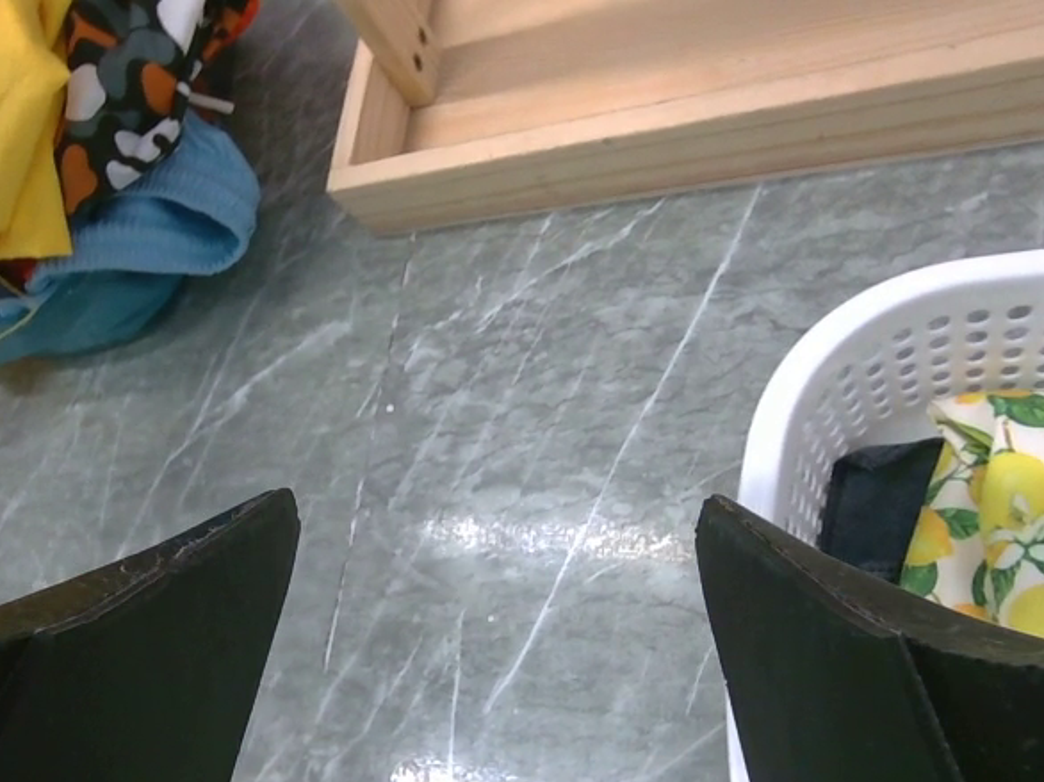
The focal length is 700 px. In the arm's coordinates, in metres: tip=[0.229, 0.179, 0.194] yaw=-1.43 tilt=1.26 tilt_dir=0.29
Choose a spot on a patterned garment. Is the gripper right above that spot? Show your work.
Patterned garment: at (991, 547)
Going straight down, the gripper lands at: (685, 598)
Gap right in the picture ≈ 0.112 m
Gap up in the picture ≈ 0.007 m
Picture right, in the arm's axes = (cos(yaw), sin(yaw)) = (cos(-1.43), sin(-1.43)) = (0.140, -0.990)
Picture up, in the arm's axes = (-sin(yaw), cos(yaw)) = (0.990, 0.140)
Move = gap right * picture right + gap up * picture up = 0.112 * (0.140, -0.990) + 0.007 * (0.990, 0.140) = (0.023, -0.110) m
Target = tip + move = (0.229, 0.179) + (0.023, -0.110) = (0.252, 0.069) m
Distance to move = sqrt(0.023^2 + (-0.110)^2) = 0.112 m
Lined up (within 0.02 m)? 0.112 >= 0.02, so no
